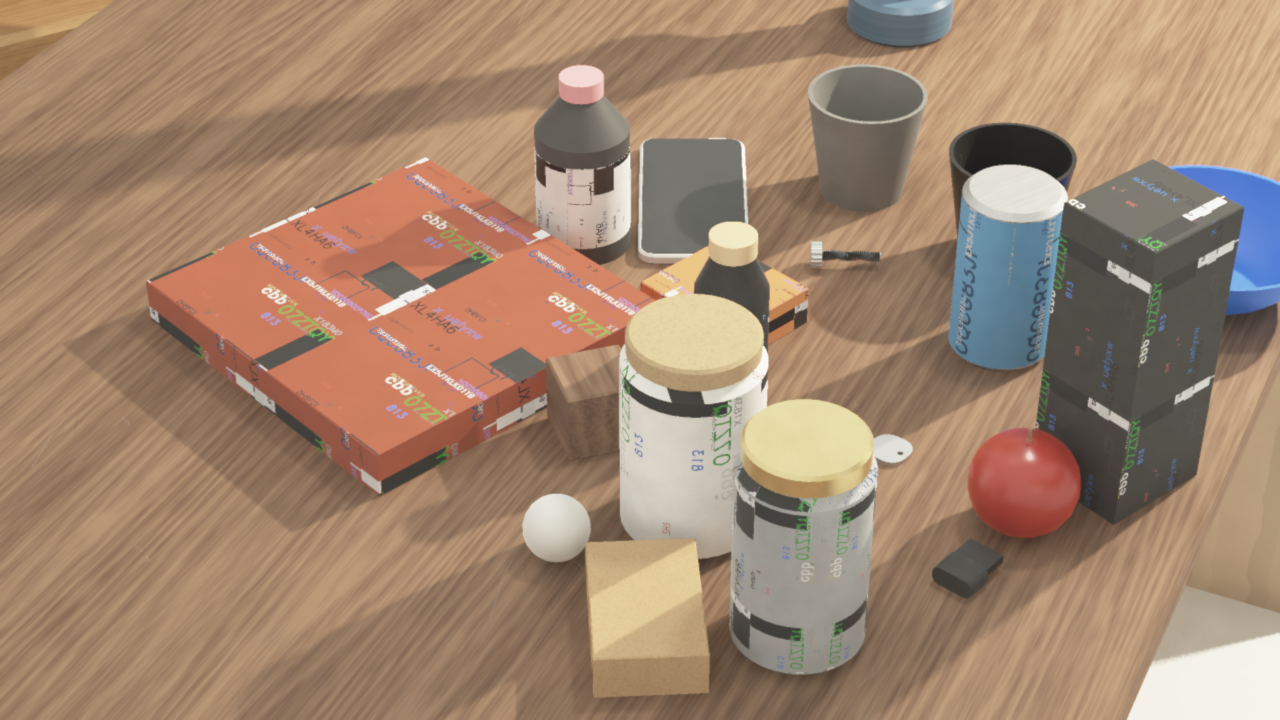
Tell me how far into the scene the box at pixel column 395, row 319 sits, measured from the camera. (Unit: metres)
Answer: Close to 1.52 m.
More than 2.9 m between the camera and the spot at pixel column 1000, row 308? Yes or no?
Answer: no
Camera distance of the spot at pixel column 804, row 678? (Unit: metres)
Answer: I'd estimate 1.30 m.
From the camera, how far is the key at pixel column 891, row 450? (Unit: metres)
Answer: Close to 1.46 m.
